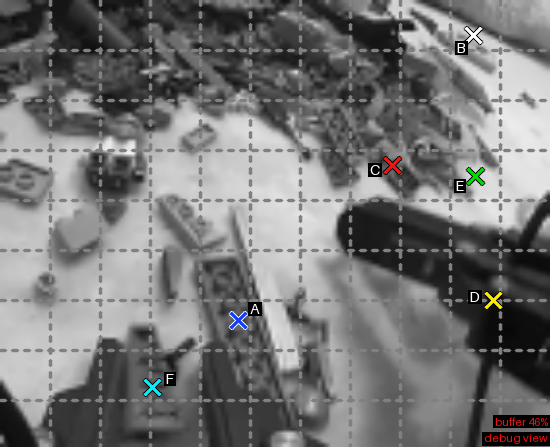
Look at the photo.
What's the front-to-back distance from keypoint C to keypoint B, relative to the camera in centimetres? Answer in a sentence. Measured from the camera, keypoint B sits behind keypoint C by 33.8 cm.
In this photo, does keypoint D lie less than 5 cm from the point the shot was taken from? No
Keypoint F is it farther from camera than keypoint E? No
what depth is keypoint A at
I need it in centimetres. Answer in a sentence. Looking through the camera, keypoint A is about 14.1 cm away.
